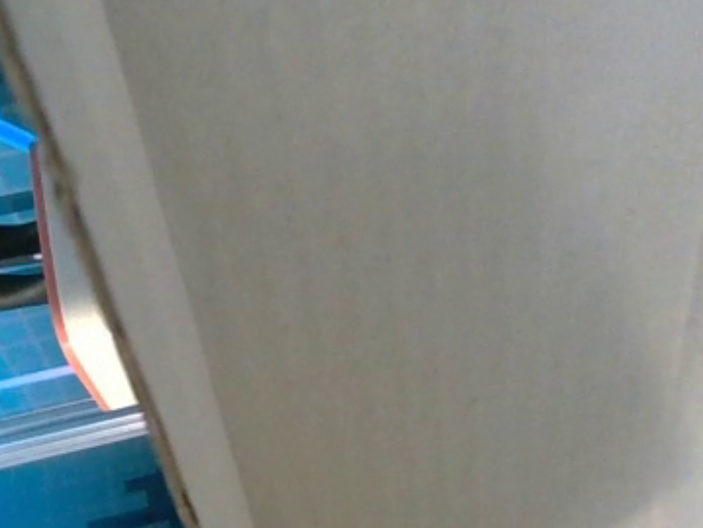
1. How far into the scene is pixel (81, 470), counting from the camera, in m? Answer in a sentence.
From the viewpoint of this photo, pixel (81, 470) is 0.804 meters away.
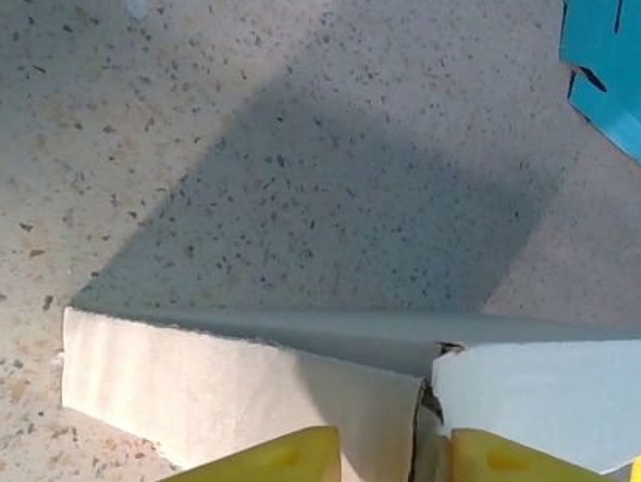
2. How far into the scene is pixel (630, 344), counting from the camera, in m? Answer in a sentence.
From the viewpoint of this photo, pixel (630, 344) is 0.148 meters away.
